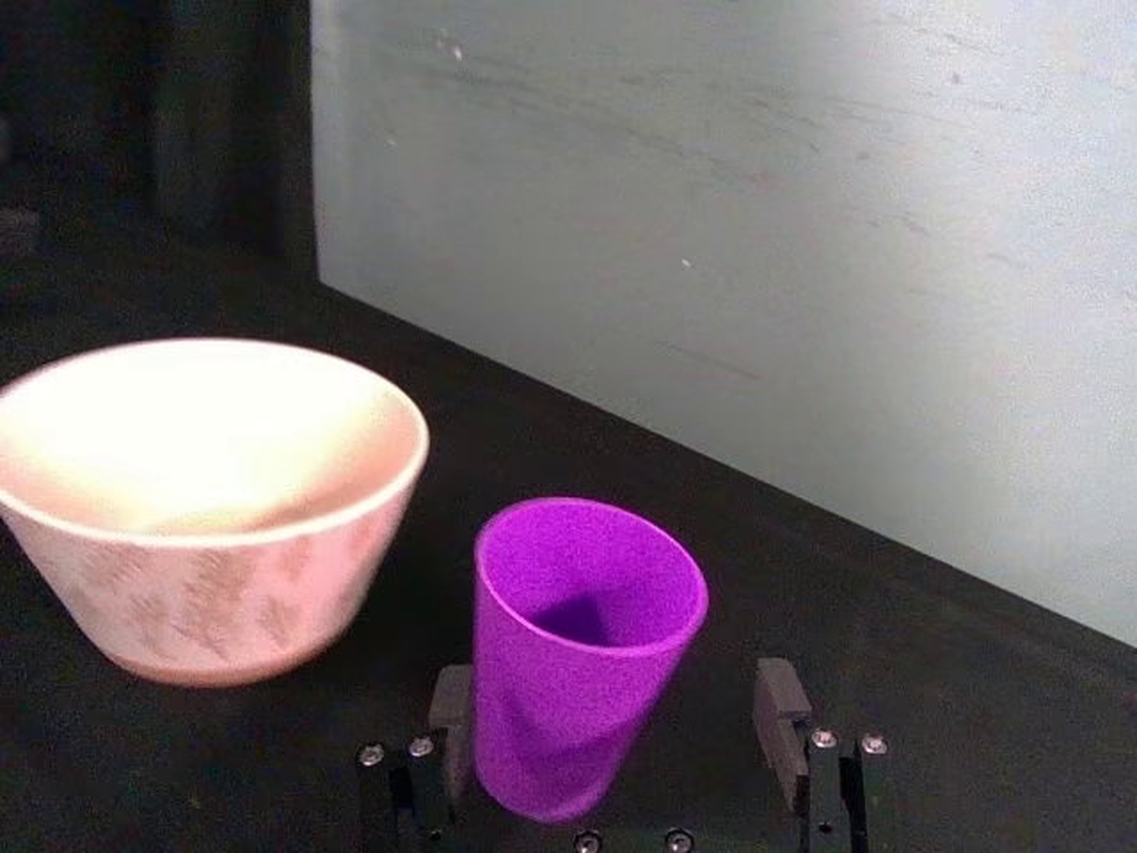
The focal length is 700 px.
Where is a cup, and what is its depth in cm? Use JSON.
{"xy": [590, 599], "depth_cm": 23.5}
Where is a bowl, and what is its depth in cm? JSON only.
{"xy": [206, 489], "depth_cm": 29.2}
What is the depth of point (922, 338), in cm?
64.6
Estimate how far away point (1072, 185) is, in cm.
55.4
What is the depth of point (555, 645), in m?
0.168
